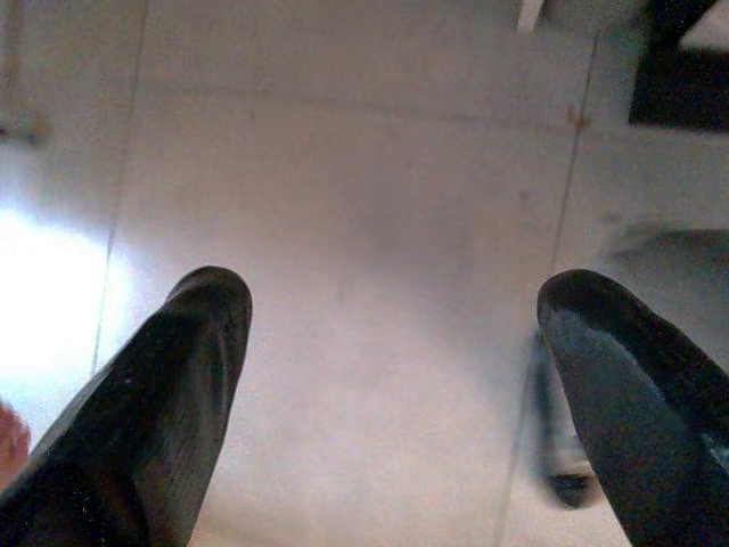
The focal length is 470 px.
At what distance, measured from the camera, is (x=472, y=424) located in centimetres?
54.9

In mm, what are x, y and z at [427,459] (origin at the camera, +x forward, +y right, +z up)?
(559, 72, -232)

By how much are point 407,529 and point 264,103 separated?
0.563 metres

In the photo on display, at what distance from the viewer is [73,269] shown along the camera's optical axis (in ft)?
2.124

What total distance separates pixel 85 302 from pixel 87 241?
8.6 cm

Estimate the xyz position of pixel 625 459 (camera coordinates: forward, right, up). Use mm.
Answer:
(71, 40, -30)

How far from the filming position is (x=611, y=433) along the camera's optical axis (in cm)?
7.5

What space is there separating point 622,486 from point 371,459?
0.540 meters

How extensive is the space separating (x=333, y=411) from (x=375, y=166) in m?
0.309

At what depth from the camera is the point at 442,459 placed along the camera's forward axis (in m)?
0.556

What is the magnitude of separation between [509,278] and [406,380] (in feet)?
0.570

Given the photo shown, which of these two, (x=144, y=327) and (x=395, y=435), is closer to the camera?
(x=144, y=327)

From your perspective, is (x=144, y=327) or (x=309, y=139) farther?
(x=309, y=139)

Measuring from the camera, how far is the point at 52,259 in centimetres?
65.4

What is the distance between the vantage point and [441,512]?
0.557m

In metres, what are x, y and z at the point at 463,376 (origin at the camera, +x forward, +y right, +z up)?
(0.551, 0.113, -0.129)

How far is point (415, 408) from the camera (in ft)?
1.843

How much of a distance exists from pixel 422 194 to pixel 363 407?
272 millimetres

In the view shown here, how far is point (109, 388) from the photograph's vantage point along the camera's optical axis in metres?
0.061

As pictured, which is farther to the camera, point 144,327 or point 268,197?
point 268,197

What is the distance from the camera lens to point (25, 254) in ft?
2.176
